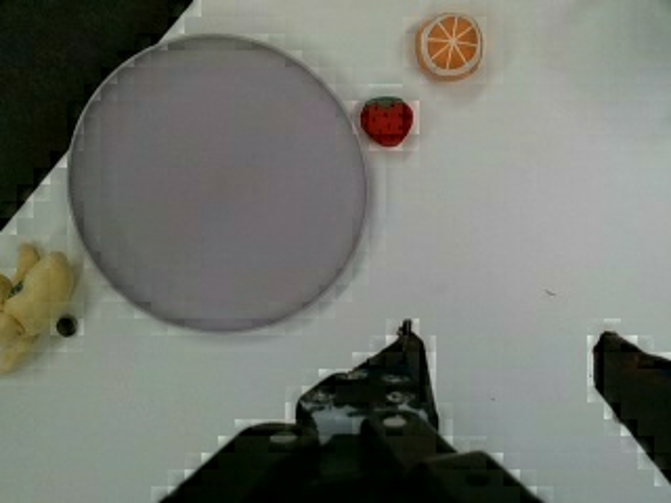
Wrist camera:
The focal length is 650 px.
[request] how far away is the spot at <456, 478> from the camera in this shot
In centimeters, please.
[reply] 8.4 centimeters
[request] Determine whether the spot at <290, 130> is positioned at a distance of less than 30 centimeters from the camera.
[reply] No
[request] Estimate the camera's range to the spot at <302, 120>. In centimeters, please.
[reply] 52.8 centimeters
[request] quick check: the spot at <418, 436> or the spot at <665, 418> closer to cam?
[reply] The spot at <418, 436>
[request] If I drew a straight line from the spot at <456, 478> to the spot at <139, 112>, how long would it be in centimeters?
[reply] 50.2 centimeters
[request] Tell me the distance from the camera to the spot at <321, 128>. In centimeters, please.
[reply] 52.8 centimeters
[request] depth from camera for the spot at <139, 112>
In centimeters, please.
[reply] 53.4 centimeters
